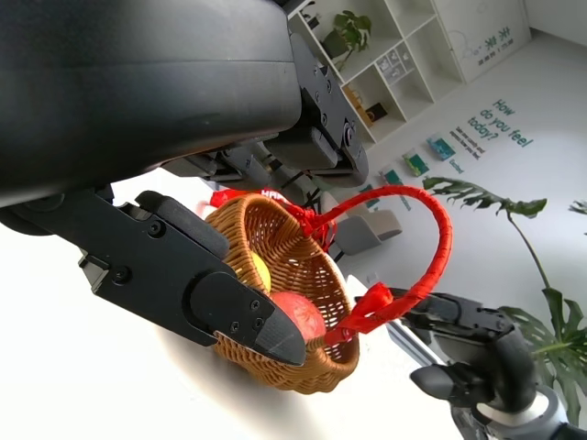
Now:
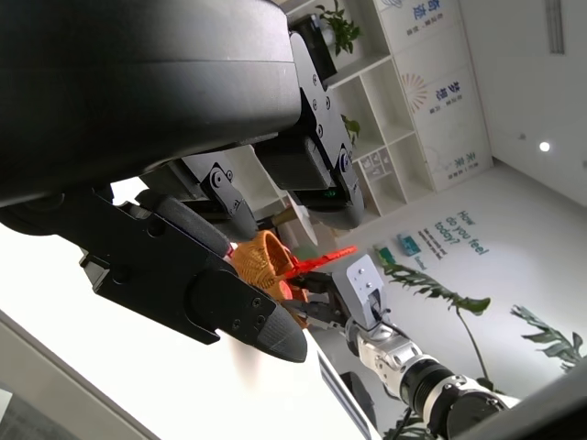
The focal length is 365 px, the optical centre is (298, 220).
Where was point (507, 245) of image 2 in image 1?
[554, 131]
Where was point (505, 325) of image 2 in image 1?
[562, 221]
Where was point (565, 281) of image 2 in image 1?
out of view
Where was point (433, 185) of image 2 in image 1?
[462, 76]
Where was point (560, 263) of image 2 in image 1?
out of view
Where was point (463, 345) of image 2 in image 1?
[512, 246]
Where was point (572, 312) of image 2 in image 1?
out of view
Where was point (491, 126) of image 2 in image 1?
out of view
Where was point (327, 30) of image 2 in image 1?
out of view
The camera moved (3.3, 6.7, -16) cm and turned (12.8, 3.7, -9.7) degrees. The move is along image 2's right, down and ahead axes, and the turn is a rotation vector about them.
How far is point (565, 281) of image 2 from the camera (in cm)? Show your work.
Match in image 1: out of view, so can't triangulate
Depth by eye ≈ 266.9 cm
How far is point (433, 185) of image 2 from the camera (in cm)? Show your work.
Match in image 1: (462, 76)
Lens distortion: small
Without the rotation = (462, 76) rotated by (-12.8, -3.7, 9.7) degrees = (440, 191)
Shift in x = 440 - 433 = 7 px, too small to triangulate
Depth by eye ≈ 419.4 cm
